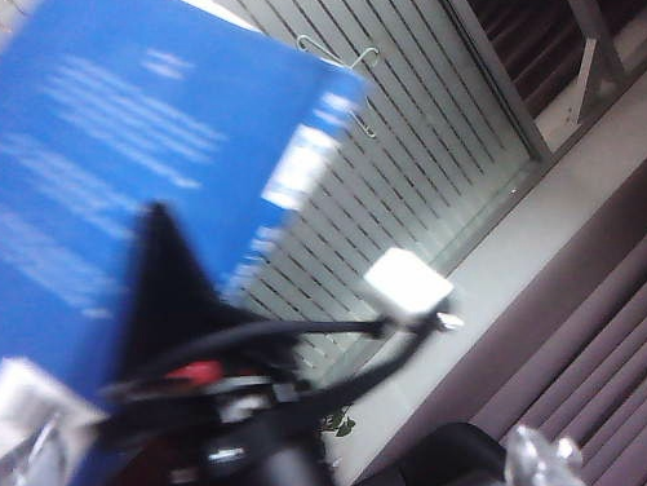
Which is farther out, point (523, 135) or point (159, 92)? -> The more distant is point (523, 135).
So how far is point (442, 162) from point (292, 270)? -> My estimate is 0.59 metres.
nearer the camera? point (292, 270) or point (295, 158) -> The closer one is point (295, 158).
